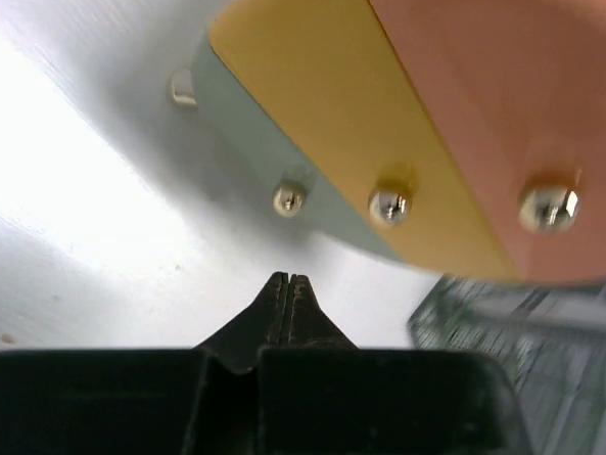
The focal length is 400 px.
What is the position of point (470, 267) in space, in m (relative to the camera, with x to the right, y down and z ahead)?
(0.103, 0.025, 0.244)

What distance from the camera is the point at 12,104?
0.208m

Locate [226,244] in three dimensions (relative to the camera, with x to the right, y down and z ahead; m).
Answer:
(-0.058, 0.013, 0.304)

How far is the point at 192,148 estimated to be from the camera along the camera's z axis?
279 mm

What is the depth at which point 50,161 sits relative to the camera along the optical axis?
0.725ft

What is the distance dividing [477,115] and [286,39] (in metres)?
0.075

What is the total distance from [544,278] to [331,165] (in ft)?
0.447

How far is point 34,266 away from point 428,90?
218 millimetres

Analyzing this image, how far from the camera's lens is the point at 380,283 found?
1.472ft

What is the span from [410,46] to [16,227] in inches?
8.35

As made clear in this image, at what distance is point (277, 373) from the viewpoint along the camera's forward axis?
0.129ft

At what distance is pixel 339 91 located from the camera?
161 millimetres

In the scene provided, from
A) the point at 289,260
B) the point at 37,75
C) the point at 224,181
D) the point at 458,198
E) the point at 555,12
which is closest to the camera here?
the point at 555,12

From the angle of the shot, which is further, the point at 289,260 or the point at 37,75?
the point at 289,260

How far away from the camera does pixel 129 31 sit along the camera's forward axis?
24.5 cm

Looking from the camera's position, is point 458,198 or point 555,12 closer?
point 555,12

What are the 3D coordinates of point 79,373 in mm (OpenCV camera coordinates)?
(-18, 12, 32)

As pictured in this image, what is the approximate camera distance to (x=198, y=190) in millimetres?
285

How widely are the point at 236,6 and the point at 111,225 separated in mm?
154

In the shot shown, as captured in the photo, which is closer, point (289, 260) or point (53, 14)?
point (53, 14)

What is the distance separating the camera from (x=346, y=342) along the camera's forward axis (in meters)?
0.087

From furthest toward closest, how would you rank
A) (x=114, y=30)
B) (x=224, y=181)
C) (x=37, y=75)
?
(x=224, y=181) > (x=114, y=30) > (x=37, y=75)

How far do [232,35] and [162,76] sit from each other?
0.119m
